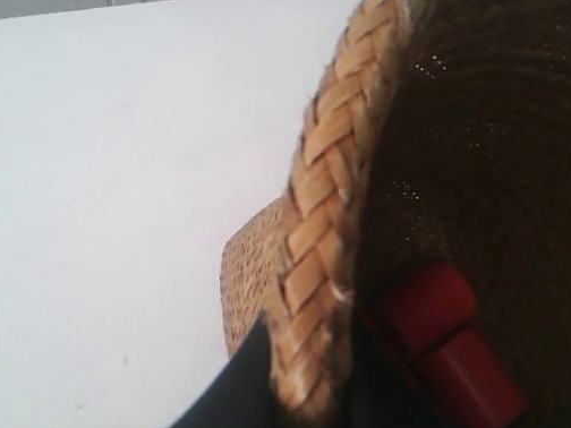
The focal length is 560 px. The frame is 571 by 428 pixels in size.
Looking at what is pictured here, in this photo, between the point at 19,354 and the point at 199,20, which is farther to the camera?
the point at 199,20

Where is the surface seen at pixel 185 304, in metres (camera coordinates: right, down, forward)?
(-0.077, 0.069, 0.435)

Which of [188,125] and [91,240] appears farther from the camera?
[188,125]

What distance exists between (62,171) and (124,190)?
0.055m

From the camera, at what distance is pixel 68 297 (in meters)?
0.422

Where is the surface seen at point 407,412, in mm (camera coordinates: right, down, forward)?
(17, 27, 77)

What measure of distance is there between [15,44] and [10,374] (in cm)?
34.6

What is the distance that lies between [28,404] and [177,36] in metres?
0.410

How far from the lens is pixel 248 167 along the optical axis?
52.8 cm

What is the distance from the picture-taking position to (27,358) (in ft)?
1.284

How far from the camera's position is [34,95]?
0.533 metres

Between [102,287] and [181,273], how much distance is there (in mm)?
60

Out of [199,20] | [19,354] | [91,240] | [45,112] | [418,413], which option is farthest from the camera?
[199,20]

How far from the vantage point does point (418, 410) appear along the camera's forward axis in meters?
0.078

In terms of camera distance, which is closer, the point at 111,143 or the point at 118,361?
the point at 118,361

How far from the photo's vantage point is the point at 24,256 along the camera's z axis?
43.4 cm

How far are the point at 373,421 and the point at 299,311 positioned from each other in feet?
0.057

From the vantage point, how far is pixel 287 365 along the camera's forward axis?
8.0cm

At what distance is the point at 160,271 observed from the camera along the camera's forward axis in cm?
44.7

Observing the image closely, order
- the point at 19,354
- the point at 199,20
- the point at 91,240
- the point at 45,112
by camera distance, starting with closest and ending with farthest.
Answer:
1. the point at 19,354
2. the point at 91,240
3. the point at 45,112
4. the point at 199,20

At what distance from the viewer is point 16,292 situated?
41.7 centimetres

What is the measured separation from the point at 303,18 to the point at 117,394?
0.492 meters

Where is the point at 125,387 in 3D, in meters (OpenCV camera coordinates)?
(-0.110, 0.119, 0.391)
